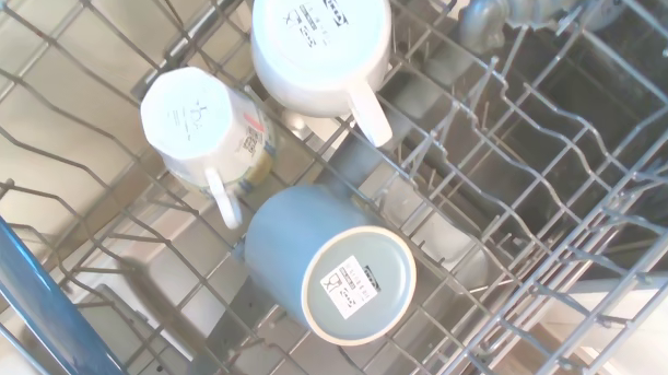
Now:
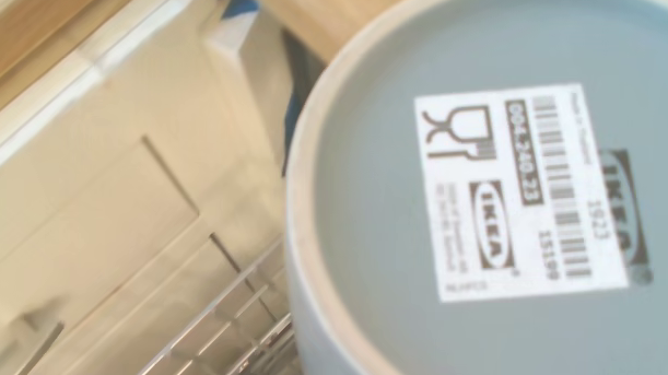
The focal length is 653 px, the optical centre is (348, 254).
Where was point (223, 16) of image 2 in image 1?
out of view
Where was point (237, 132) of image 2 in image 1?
out of view
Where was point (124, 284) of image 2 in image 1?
out of view
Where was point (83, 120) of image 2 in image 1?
out of view
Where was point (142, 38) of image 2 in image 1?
out of view
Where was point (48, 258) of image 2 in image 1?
out of view
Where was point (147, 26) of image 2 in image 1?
out of view
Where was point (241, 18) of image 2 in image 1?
out of view
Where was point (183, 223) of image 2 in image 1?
out of view
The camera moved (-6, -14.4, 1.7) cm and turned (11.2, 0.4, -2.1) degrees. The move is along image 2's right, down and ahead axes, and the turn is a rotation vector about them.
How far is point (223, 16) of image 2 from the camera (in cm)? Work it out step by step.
Same point in image 1: out of view, so can't triangulate
Depth ≈ 31.4 cm
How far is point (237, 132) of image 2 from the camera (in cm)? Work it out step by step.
Same point in image 1: out of view, so can't triangulate
Depth ≈ 41.2 cm
